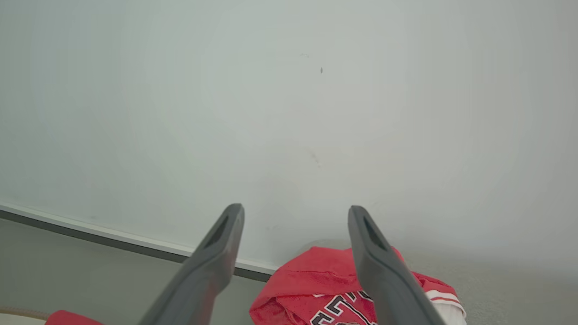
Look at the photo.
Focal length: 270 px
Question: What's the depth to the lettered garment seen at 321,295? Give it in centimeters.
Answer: The lettered garment seen at 321,295 sits about 32.0 cm away.

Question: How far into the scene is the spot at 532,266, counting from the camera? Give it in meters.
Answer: The spot at 532,266 sits about 0.581 m away.

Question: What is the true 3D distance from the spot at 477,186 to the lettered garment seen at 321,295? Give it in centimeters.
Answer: Around 41.1 cm.

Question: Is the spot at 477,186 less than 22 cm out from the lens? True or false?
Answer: False

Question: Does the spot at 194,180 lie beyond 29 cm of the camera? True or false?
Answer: True

